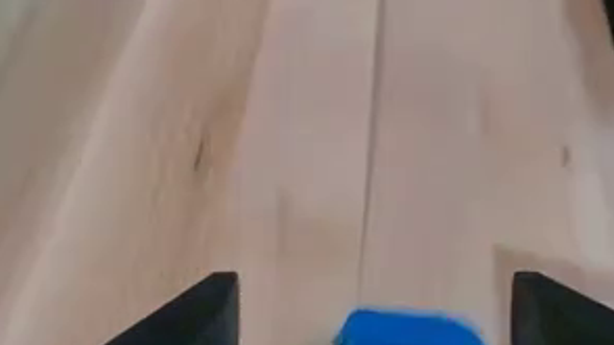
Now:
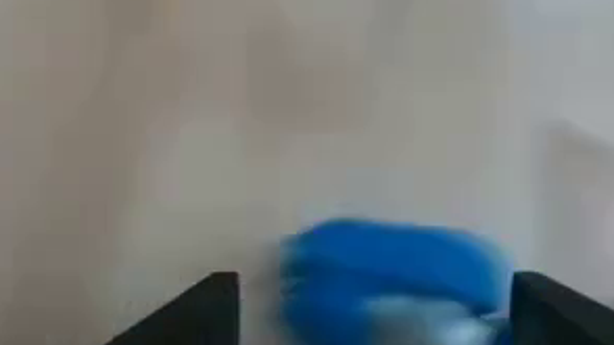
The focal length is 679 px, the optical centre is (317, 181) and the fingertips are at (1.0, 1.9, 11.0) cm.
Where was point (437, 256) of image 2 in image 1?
[432, 330]
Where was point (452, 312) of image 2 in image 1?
out of view
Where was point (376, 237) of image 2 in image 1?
[389, 319]
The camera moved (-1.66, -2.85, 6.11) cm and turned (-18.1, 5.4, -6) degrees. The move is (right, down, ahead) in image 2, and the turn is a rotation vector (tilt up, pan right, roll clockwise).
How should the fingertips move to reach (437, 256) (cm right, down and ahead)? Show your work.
Same point in image 1: (432, 330)
Lens distortion: small
Corrected for the turn = (432, 330) rotated by (18.1, -5.4, 6) degrees = (360, 120)
Parallax in y = 120 - 256 = -136 px
Pixels from centre = 120 - 181 = -61 px
Depth = (focal length * move down - pixels from centre * move ahead) / parallax = (679 * (-2.85) - (-61) * 6.11) / (-136) = (-1935.15 - (-372.71)) / (-136) = -1562.44 / (-136) = 11.5 cm
Right of the camera = (x - centre x) * depth / focal length = (437 - 317) * 11.5 / 679 = 2.0 cm
Down from the camera = (y - centre y) * depth / focal length = (256 - 181) * 11.5 / 679 = 1.3 cm
From the fingertips = (right, down, depth) - fingertips = (2.0, 1.3, 11.5) - (1.0, 1.9, 11.0) = (1.0, -0.6, 0.5) cm
Between the fingers? maybe
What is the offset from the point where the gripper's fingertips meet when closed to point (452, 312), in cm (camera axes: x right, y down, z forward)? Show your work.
Same point in image 1: out of view, so can't triangulate
Estimated depth ≈ 12.4 cm
Right of the camera = (x - centre x) * depth / focal length = (452 - 317) * 12.4 / 679 = 2.5 cm
Down from the camera = (y - centre y) * depth / focal length = (312 - 181) * 12.4 / 679 = 2.4 cm
From the fingertips = (right, down, depth) - fingertips = (2.5, 2.4, 12.4) - (1.0, 1.9, 11.0) = (1.5, 0.5, 1.4) cm
Between the fingers? maybe
